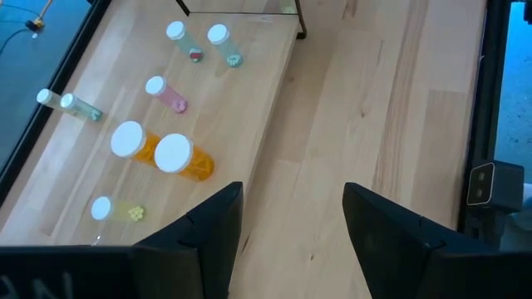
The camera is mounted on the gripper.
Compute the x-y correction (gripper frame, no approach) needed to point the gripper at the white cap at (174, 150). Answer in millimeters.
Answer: The sideways and vertical offset from the gripper's axis to the white cap at (174, 150) is 114 mm to the left and 45 mm down.
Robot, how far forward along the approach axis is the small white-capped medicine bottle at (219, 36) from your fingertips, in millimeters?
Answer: 270 mm from the fingertips.
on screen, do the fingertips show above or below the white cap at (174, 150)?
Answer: In the picture, the fingertips are below the white cap at (174, 150).
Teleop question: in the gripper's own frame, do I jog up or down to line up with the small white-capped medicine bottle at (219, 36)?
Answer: In the gripper's own frame, the vertical direction toward the small white-capped medicine bottle at (219, 36) is up.
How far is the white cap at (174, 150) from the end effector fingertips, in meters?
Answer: The fingertips are 0.220 m from the white cap at (174, 150).
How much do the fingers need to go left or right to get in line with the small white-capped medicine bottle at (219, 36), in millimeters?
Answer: 73 mm to the left, approximately.
